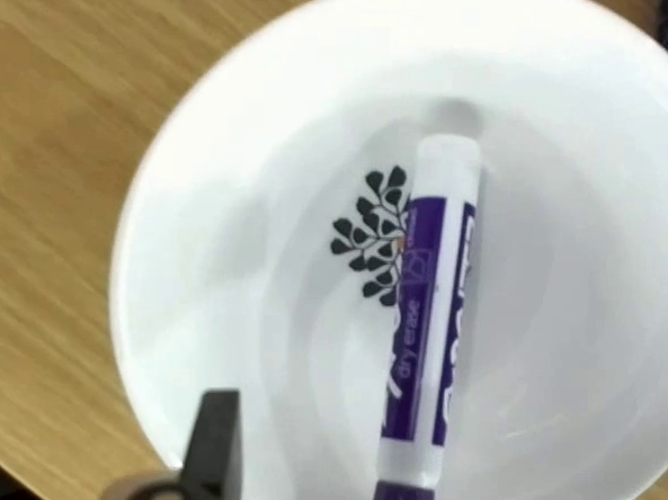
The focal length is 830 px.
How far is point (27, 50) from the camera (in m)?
0.22
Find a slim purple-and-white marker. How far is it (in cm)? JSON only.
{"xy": [416, 337], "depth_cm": 19.5}
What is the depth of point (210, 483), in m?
0.12
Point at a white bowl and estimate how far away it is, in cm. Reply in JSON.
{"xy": [593, 291], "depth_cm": 22.6}
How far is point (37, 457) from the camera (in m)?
0.27
